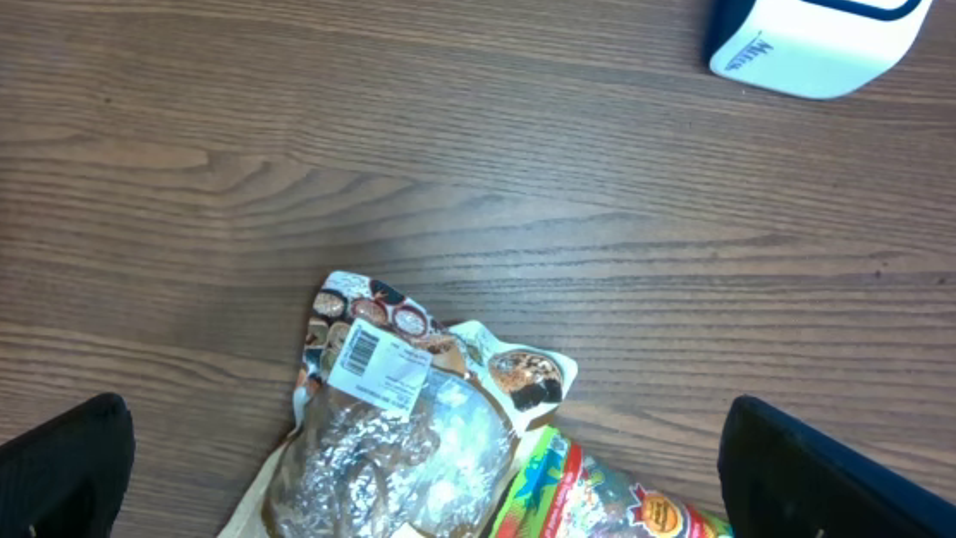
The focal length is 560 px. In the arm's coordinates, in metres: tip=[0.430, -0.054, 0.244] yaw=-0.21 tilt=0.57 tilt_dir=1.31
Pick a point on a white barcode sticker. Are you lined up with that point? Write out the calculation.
White barcode sticker: pixel (379, 372)
Spot straight below the gripper: (405, 333)
Error right in the picture ≈ -0.014 m
Error up in the picture ≈ -0.020 m
Picture right, in the arm's axes = (cos(yaw), sin(yaw)) = (cos(-0.21), sin(-0.21)) = (0.978, -0.208)
Picture up, in the arm's axes = (-sin(yaw), cos(yaw)) = (0.208, 0.978)
Move = error right · picture right + error up · picture up = -0.014 · (0.978, -0.208) + (-0.020) · (0.208, 0.978) = (-0.018, -0.017) m
New position = tip + move = (0.430, -0.054) + (-0.018, -0.017) = (0.412, -0.071) m
Distance to move = √((-0.018)² + (-0.017)²) = 0.025 m
Lined up (within 0.02 m)? 0.025 ≥ 0.02, so no
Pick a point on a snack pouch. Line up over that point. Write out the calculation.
Snack pouch: pixel (428, 399)
Spot straight below the gripper: (405, 333)
Error right in the picture ≈ 0.013 m
Error up in the picture ≈ -0.035 m
Picture right, in the arm's axes = (cos(yaw), sin(yaw)) = (cos(-0.21), sin(-0.21)) = (0.978, -0.208)
Picture up, in the arm's axes = (-sin(yaw), cos(yaw)) = (0.208, 0.978)
Move = error right · picture right + error up · picture up = 0.013 · (0.978, -0.208) + (-0.035) · (0.208, 0.978) = (0.005, -0.037) m
New position = tip + move = (0.430, -0.054) + (0.005, -0.037) = (0.435, -0.091) m
Distance to move = √(0.005² + (-0.037)²) = 0.037 m
Lined up before moving (within 0.02 m)? 0.037 ≥ 0.02, so no
